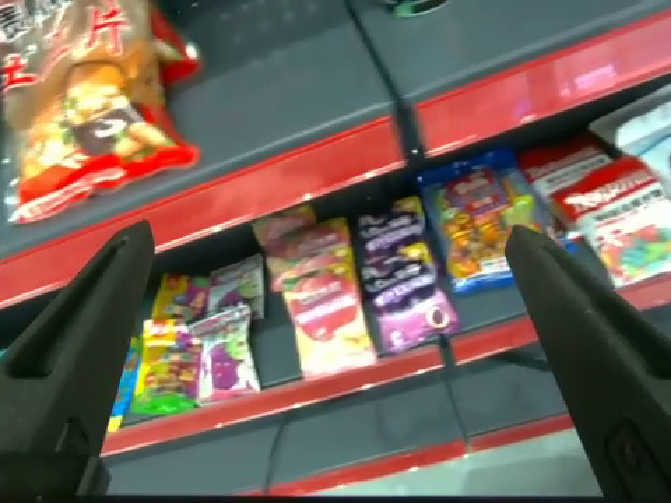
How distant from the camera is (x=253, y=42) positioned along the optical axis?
17.91 inches

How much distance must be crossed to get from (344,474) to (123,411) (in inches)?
19.23

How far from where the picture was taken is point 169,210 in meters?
0.352

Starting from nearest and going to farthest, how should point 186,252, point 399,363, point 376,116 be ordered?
point 376,116
point 399,363
point 186,252

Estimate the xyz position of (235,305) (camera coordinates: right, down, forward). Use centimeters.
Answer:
(-16.7, 9.0, 75.4)

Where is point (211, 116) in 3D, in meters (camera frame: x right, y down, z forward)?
(-0.109, -0.118, 0.398)

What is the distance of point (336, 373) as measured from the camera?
678 millimetres

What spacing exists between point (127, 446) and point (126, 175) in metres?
0.563

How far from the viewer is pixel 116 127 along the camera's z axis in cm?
35.1

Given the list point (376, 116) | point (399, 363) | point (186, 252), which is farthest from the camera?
point (186, 252)

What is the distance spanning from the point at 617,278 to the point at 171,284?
0.705 meters

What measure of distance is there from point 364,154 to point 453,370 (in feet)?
2.597

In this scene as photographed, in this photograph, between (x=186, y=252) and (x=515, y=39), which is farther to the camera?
(x=186, y=252)

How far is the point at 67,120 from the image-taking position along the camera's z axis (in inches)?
13.90

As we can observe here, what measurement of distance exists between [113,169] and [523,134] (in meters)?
0.659

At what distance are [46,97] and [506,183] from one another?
0.626 meters

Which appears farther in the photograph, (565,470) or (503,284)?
(565,470)

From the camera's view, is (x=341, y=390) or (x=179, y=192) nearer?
(x=179, y=192)

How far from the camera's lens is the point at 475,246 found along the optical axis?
0.693 meters

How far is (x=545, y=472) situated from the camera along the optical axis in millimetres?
934

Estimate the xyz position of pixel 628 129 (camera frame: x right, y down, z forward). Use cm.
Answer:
(42.1, -17.7, 70.7)

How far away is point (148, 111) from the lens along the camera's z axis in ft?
1.195

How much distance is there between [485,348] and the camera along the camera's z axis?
662 millimetres
